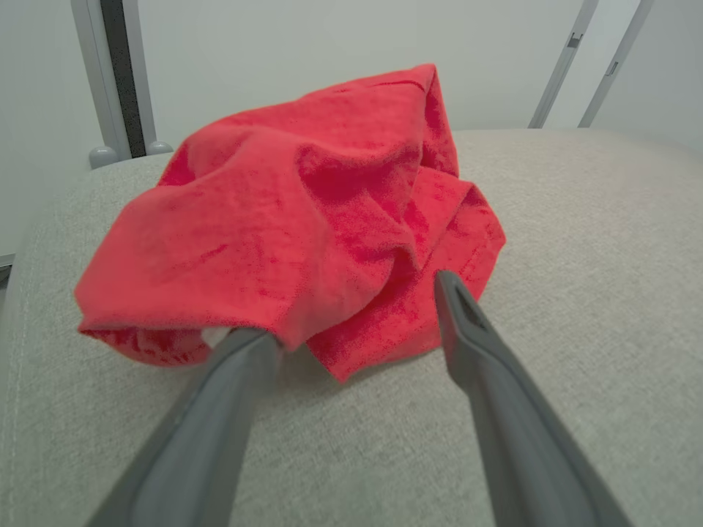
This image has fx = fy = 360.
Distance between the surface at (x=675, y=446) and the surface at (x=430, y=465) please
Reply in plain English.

The estimated distance from the surface at (x=430, y=465) to the surface at (x=675, y=446) is 120 millimeters.

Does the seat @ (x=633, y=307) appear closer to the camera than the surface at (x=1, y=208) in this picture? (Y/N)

Y

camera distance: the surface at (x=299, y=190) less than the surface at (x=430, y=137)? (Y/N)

Y

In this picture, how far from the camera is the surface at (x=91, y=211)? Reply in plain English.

Relative to the camera, the surface at (x=91, y=211) sits at a depth of 260 millimeters.

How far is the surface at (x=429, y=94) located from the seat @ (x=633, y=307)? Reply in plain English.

The direct distance between the surface at (x=429, y=94) and the seat @ (x=633, y=307) works out to 193 millimeters.

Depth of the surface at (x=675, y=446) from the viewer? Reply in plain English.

Measured from the camera, the surface at (x=675, y=446) is 154 millimeters away.

